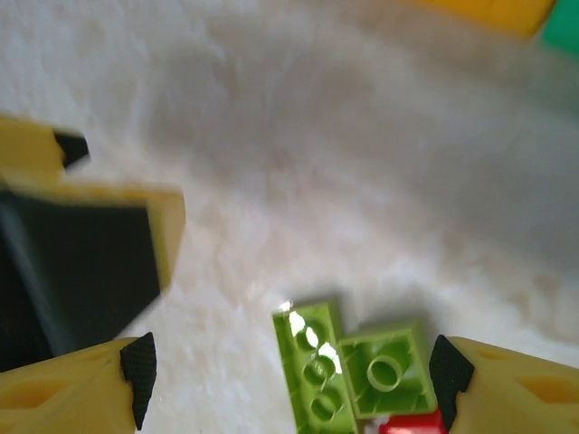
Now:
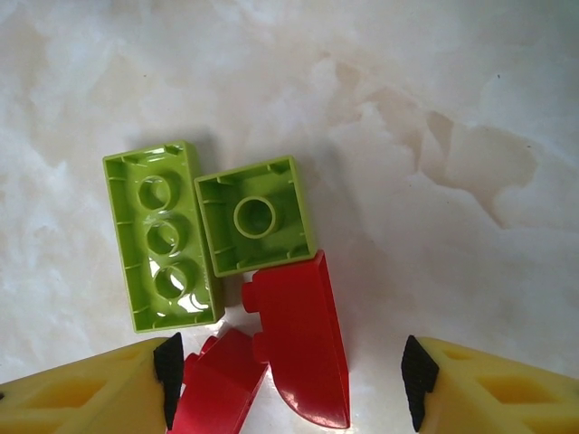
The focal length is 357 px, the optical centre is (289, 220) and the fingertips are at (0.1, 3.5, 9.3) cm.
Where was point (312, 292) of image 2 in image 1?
out of view
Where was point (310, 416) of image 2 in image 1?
out of view
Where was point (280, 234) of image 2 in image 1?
[405, 385]
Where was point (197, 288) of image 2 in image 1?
[343, 414]
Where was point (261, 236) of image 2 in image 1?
[390, 390]
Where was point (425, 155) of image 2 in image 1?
[535, 314]
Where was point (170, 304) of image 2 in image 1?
[323, 424]
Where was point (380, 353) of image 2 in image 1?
out of view
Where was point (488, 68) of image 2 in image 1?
out of view
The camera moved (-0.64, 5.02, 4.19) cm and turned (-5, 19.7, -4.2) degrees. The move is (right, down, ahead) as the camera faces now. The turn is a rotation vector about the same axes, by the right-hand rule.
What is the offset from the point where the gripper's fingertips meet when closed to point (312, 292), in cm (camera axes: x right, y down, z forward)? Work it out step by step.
In image 1: out of view, so can't triangulate
Depth: about 9.9 cm
Right of the camera = (x - centre x) * depth / focal length = (312 - 289) * 9.9 / 357 = 0.6 cm
Down from the camera = (y - centre y) * depth / focal length = (292 - 220) * 9.9 / 357 = 2.0 cm
From the fingertips = (right, down, depth) - fingertips = (0.6, 2.0, 9.9) - (0.1, 3.5, 9.3) = (0.5, -1.5, 0.6) cm
Between the fingers? maybe
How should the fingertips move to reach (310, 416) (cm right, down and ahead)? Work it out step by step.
In image 1: out of view, so can't triangulate
Depth: about 10.1 cm
Right of the camera = (x - centre x) * depth / focal length = (310 - 289) * 10.1 / 357 = 0.6 cm
Down from the camera = (y - centre y) * depth / focal length = (416 - 220) * 10.1 / 357 = 5.5 cm
From the fingertips = (right, down, depth) - fingertips = (0.6, 5.5, 10.1) - (0.1, 3.5, 9.3) = (0.5, 2.0, 0.8) cm
Between the fingers? no
